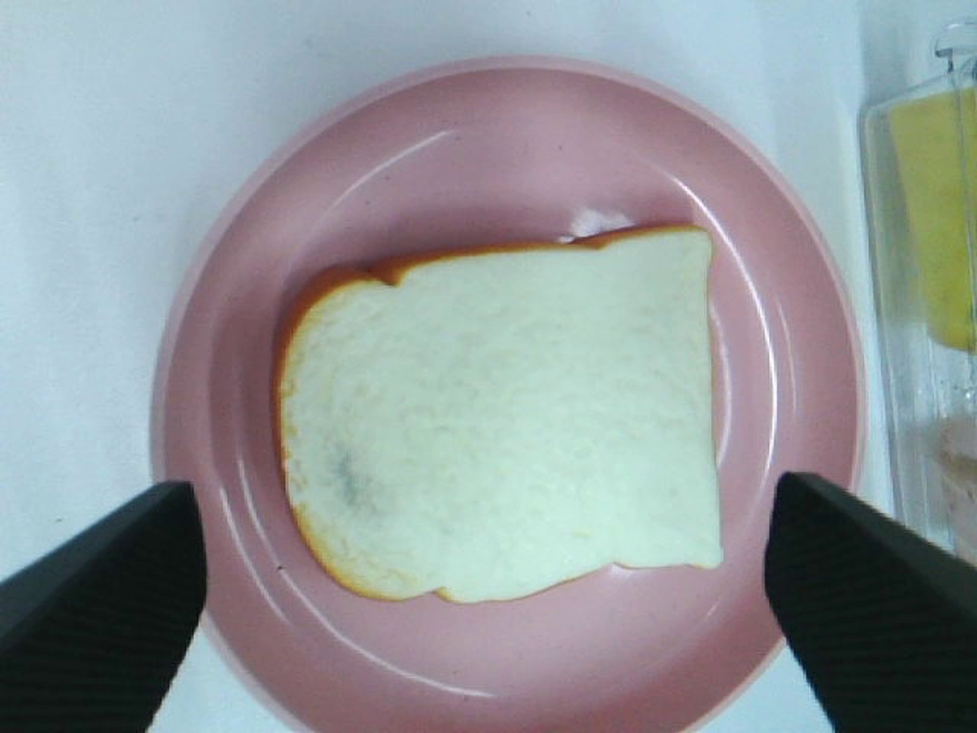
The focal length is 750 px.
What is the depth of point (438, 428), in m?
0.209
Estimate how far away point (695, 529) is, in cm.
23.4
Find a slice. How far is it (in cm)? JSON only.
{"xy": [496, 408], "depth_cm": 21.3}
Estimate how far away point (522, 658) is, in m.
0.243
